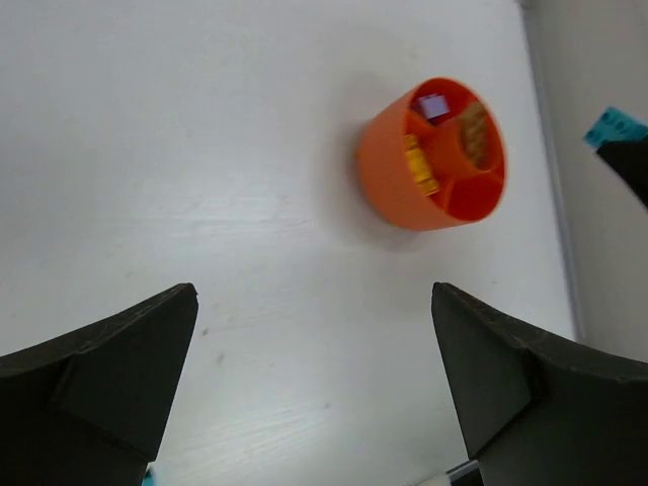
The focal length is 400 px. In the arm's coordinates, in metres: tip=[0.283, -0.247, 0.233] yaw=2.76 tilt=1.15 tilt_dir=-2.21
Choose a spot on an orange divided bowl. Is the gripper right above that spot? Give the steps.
Orange divided bowl: pixel (469, 196)
Where the gripper would land: (189, 311)
Offset right in the image ≈ 0.288 m
Offset up in the image ≈ 0.132 m
Image right, in the arm's axes = (cos(yaw), sin(yaw)) = (cos(2.76), sin(2.76)) = (-0.928, 0.372)
Image up, in the arm's axes = (-sin(yaw), cos(yaw)) = (-0.372, -0.928)
Move = offset right × image right + offset up × image up = 0.288 × (-0.928, 0.372) + 0.132 × (-0.372, -0.928) = (-0.316, -0.015) m
Target = tip + move = (0.283, -0.247) + (-0.316, -0.015) = (-0.033, -0.262) m
Distance to move = √((-0.316)² + (-0.015)²) = 0.316 m
Lined up (within 0.02 m)? 0.316 ≥ 0.02, so no
